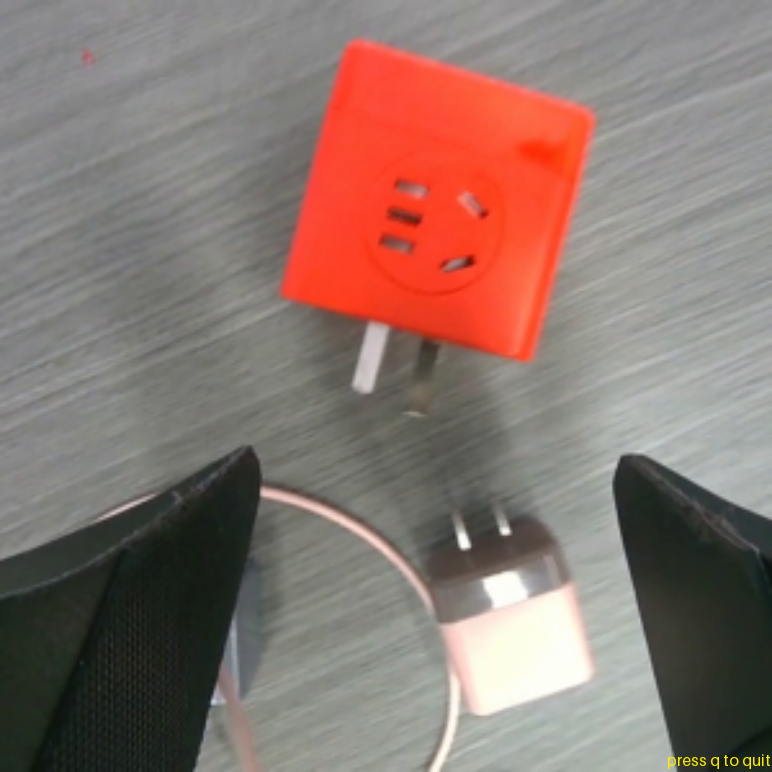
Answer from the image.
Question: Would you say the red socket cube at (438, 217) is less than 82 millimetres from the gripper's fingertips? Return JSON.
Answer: {"result": true}

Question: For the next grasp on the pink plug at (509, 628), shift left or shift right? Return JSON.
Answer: {"result": "right"}

